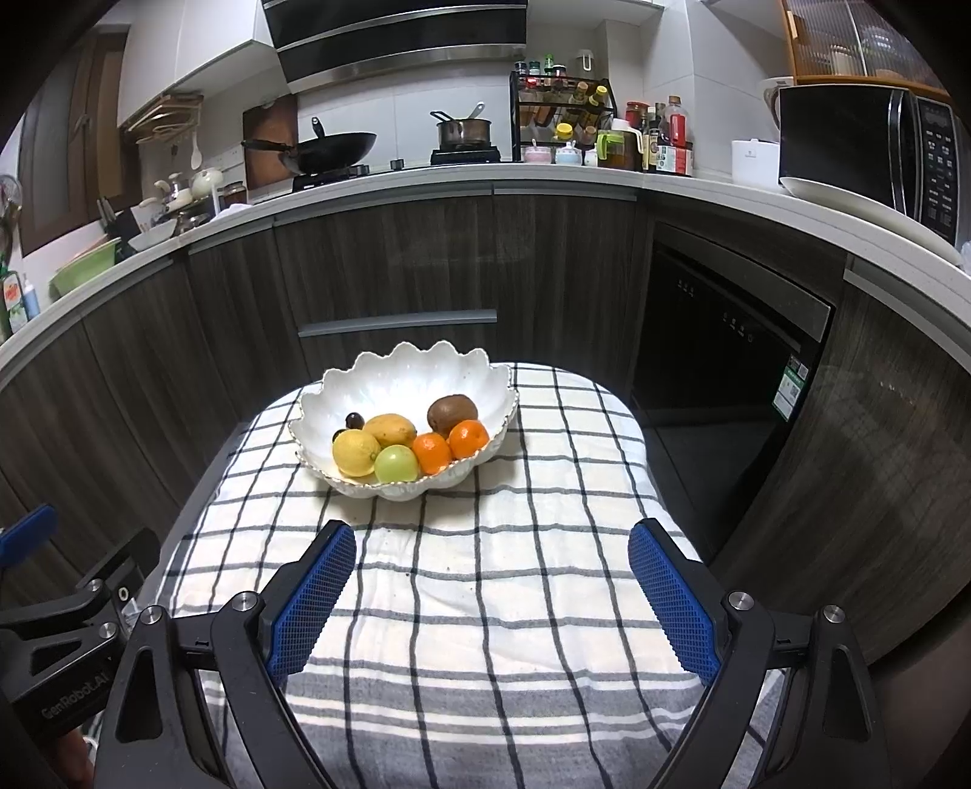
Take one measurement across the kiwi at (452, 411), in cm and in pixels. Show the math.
Actual size ~ 6.0 cm
Edge pixels: (429, 426), (471, 400)
Size in pixels = sqrt((471 - 429)**2 + (426 - 400)**2) = 49 px
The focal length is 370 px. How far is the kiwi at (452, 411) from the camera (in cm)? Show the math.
Distance from the camera = focal length * actual size / size in pixels = 370 * 6.0 / 49 = 45.3 cm
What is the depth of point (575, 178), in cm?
73.4
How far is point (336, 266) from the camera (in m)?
0.879
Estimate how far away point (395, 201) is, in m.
0.783
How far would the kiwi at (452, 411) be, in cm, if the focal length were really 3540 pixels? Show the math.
Distance from the camera = focal length * actual size / size in pixels = 3540 * 6.0 / 49 = 433.5 cm
